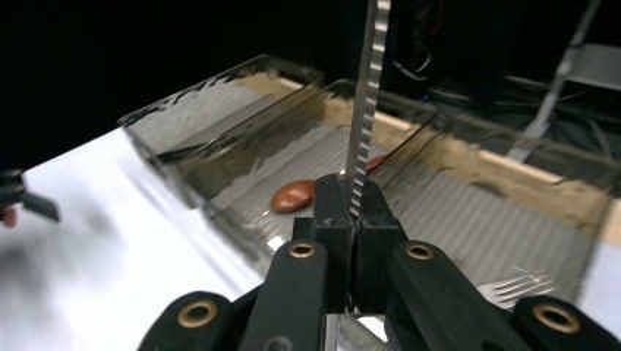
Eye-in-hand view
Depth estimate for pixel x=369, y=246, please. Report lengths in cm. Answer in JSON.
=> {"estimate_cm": 7.5}
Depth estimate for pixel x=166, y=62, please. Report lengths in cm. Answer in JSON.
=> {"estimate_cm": 112.7}
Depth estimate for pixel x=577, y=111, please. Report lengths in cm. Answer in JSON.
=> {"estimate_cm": 148.6}
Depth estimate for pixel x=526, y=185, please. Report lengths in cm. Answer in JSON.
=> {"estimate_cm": 34.1}
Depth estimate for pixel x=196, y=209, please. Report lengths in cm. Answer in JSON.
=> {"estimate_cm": 39.6}
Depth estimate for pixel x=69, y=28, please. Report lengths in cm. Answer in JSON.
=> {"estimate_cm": 87.5}
